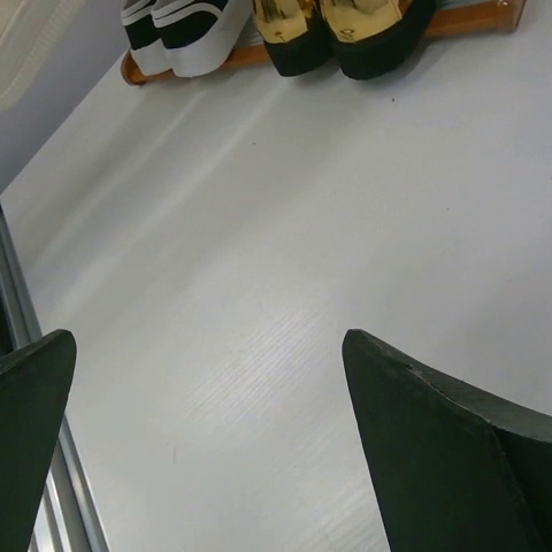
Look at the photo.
Is a small leftward camera yaw a good way to centre the sneaker at x=1, y=40? Format: JSON
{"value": "yes"}
Which side border of the image, left or right, has more space between it and the ribbed sole at x=39, y=23? Format: JSON
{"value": "right"}
